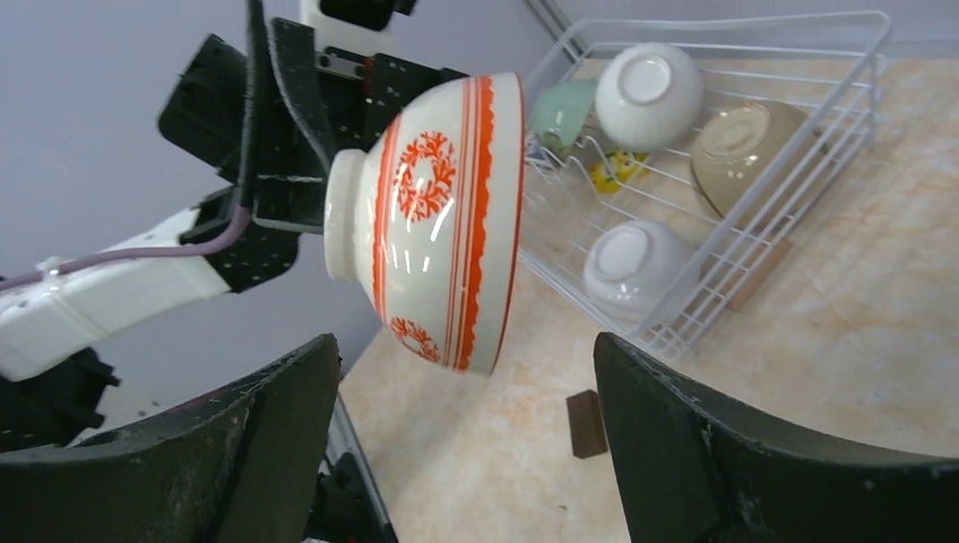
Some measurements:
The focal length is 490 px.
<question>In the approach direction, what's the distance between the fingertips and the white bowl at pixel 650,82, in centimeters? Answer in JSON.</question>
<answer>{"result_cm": 39.2}</answer>
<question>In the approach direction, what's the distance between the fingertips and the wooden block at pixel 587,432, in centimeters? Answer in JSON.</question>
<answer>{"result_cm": 10.2}</answer>
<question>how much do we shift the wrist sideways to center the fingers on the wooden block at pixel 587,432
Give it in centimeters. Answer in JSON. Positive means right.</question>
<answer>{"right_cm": 10.5}</answer>
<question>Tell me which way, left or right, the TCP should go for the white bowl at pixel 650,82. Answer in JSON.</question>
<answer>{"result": "right"}</answer>
